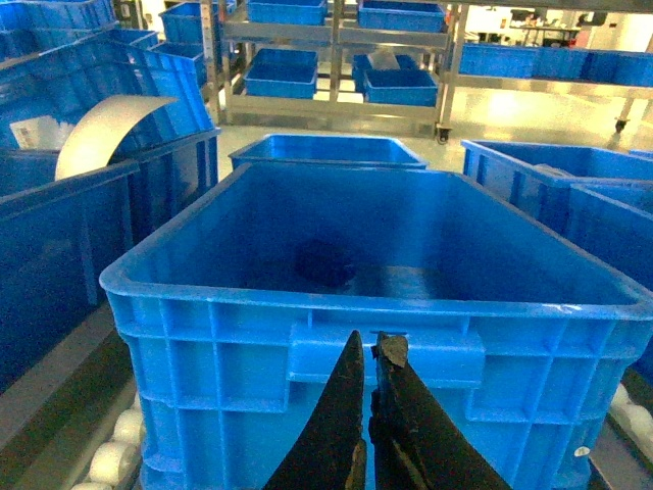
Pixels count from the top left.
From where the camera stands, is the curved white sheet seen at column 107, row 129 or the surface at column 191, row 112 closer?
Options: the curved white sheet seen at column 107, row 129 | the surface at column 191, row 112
the curved white sheet seen at column 107, row 129
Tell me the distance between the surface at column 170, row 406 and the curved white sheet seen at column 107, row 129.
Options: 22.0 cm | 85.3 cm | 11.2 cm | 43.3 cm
43.3 cm
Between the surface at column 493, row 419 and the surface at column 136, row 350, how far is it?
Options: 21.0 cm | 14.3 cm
21.0 cm
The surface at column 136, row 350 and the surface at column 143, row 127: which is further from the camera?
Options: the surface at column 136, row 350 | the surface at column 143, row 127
the surface at column 143, row 127
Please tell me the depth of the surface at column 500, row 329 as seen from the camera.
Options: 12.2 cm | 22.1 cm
22.1 cm
